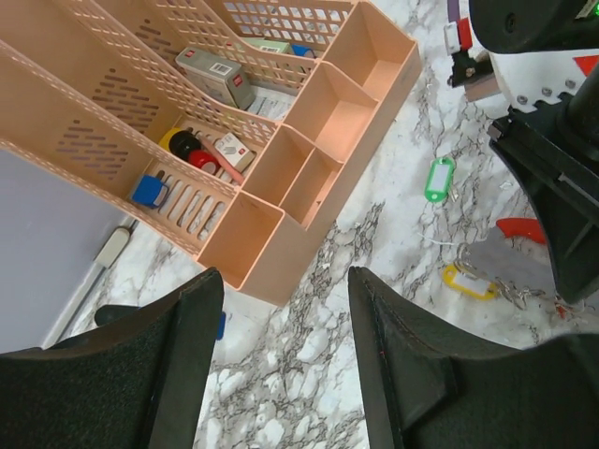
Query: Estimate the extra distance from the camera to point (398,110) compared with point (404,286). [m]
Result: 0.072 metres
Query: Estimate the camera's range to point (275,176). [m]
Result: 0.394 metres
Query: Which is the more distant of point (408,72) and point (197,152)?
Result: point (197,152)
